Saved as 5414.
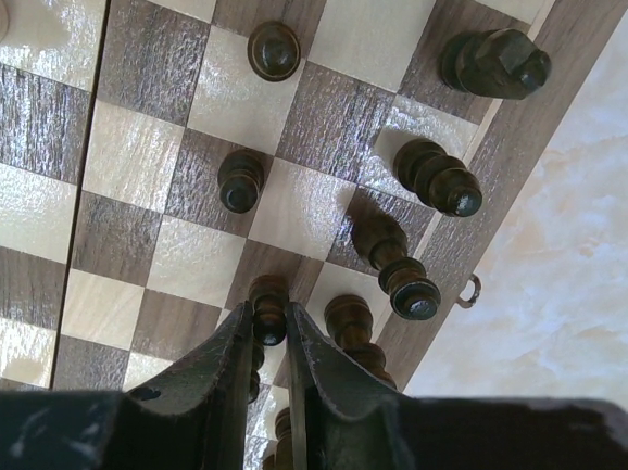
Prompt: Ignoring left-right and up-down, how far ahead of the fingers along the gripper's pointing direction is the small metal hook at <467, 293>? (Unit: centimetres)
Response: 2.1 cm

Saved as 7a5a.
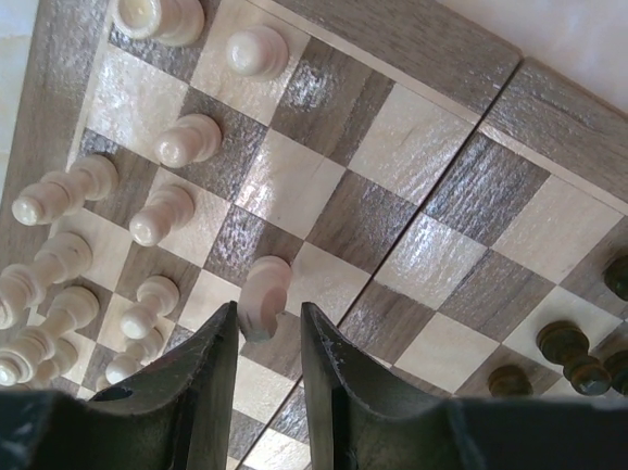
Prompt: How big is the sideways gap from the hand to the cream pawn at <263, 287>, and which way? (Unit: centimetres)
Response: Left 0.2 cm

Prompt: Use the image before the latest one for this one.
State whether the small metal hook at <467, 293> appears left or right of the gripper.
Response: Right

